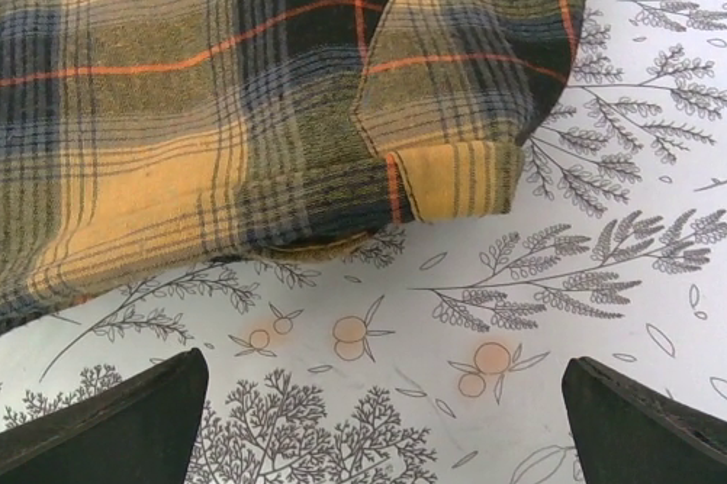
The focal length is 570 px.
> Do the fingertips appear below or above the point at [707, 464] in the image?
above
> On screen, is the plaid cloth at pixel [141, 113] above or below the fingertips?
above
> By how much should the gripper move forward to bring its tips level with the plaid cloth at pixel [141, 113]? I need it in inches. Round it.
3 inches
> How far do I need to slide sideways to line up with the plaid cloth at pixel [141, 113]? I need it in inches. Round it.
left: 3 inches
